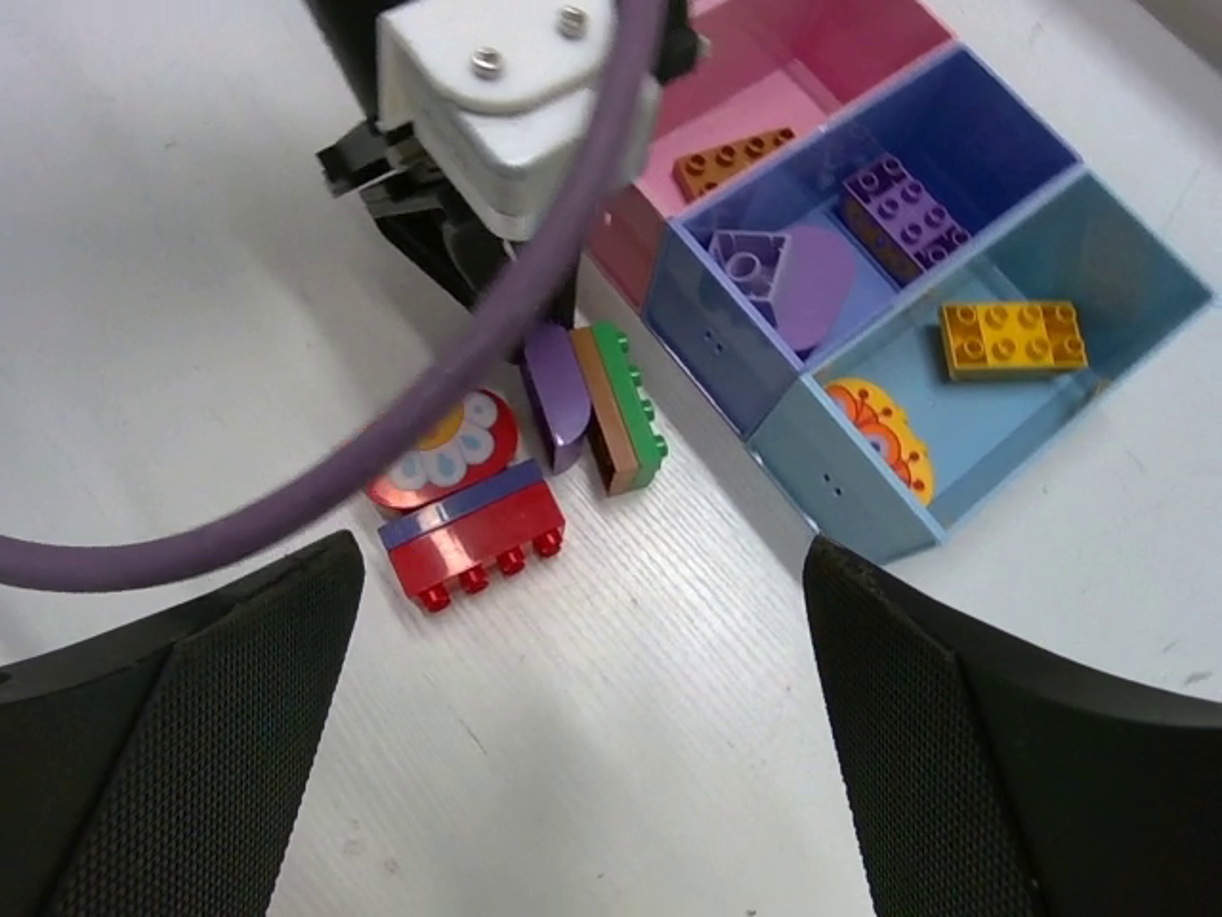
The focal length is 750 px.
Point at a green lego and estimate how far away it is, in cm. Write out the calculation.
Position in the image: (613, 342)
Endpoints: (613, 326), (652, 478)
Span in the image = √((652 − 613)² + (478 − 326)²) = 157 px
Physical span ≈ 6.4 cm
Distance = focal length × physical span ÷ span in the image = 750 × 6.4 ÷ 157 = 30.6 cm
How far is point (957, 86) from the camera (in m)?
0.324
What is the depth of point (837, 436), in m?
0.258
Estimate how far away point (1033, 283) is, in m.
0.351
